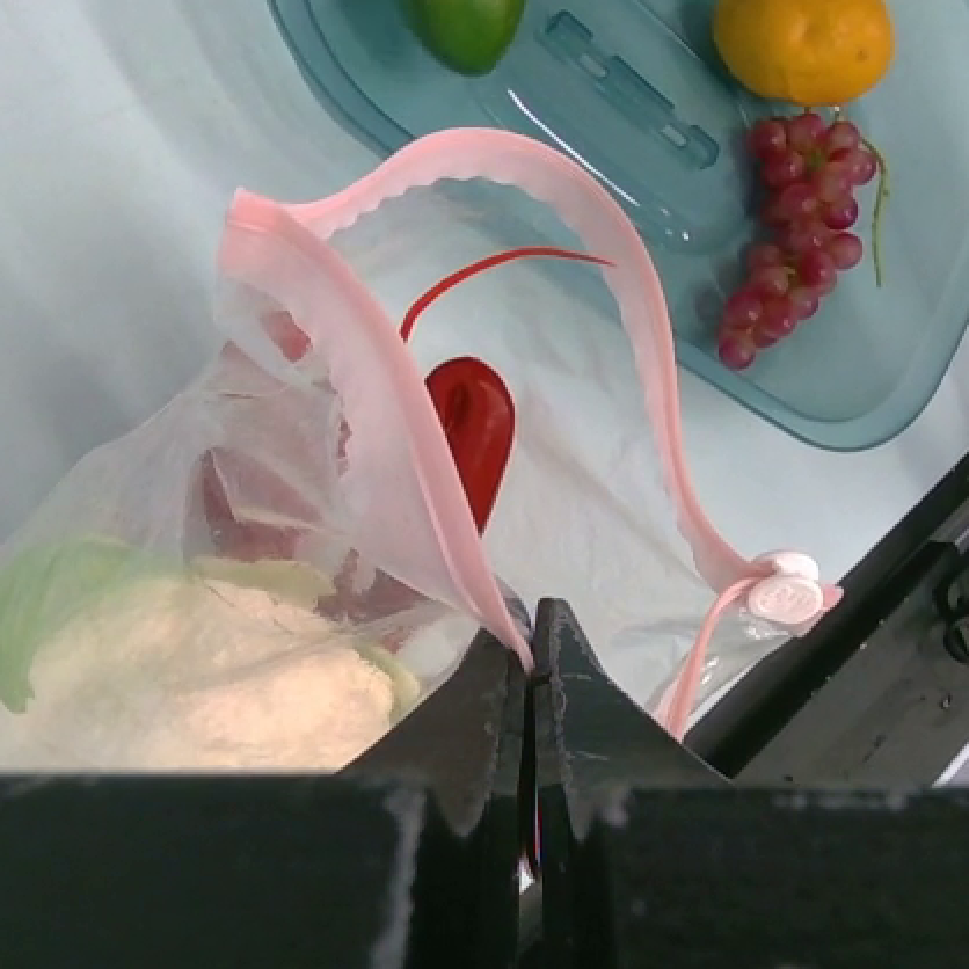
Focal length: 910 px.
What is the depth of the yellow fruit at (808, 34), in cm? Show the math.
Actual size ≈ 8.6 cm
Opposite edges: (716, 19), (894, 48)
Size in pixels = √((894 − 716)² + (48 − 19)²) = 180 px
Distance from the camera = focal length × actual size / size in pixels = 910 × 8.6 / 180 = 43.5 cm
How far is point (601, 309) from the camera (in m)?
0.433
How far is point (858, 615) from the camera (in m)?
0.542
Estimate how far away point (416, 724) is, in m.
0.094
